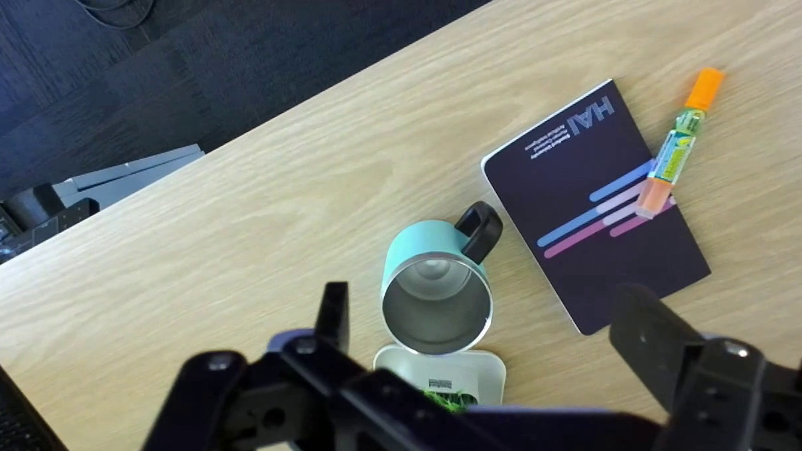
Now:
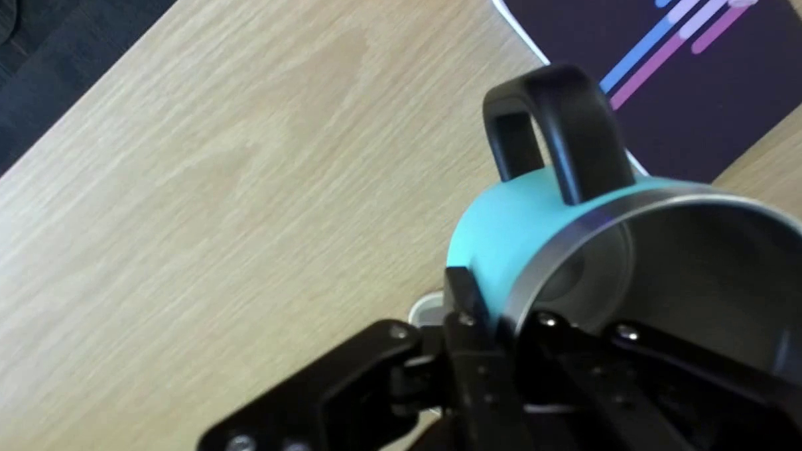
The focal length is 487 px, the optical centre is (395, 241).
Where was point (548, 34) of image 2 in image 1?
[513, 197]
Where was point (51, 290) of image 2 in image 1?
[144, 270]
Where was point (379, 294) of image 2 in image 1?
[360, 333]
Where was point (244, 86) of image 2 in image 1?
[305, 177]
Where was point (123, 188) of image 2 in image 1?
[210, 219]
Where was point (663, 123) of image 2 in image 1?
[582, 274]
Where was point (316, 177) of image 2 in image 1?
[337, 245]
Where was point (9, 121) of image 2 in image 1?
[120, 90]
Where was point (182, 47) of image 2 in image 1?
[273, 145]
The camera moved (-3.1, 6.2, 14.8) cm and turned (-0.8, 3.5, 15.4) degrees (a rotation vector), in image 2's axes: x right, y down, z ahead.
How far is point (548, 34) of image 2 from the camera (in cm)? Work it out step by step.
Same point in image 1: (513, 197)
Lens distortion: small
Without the rotation = (513, 197) rotated by (0.8, -3.5, -15.4) degrees = (466, 165)
Shift in y = 165 - 34 = 131 px
Pixels from centre = 165 - 241 = -76 px
Depth = (focal length × move down - pixels from centre × move ahead) / shift = (487 × 6.2 - (-76) × 14.8) / 131 = (3019.4 - (-1124.8)) / 131 = 4144.2 / 131 = 31.6 cm
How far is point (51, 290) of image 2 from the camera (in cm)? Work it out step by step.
Same point in image 1: (144, 270)
Lens distortion: small
Without the rotation = (144, 270) rotated by (0.8, -3.5, -15.4) degrees = (122, 336)
Shift in x = 122 - 51 = 71 px
Pixels from centre = 122 - 395 = -273 px
Depth = (focal length × move right - pixels from centre × move ahead) / shift = (487 × (-3.1) - (-273) × 14.8) / 71 = (-1509.7 - (-4040.4)) / 71 = 2530.7 / 71 = 35.6 cm
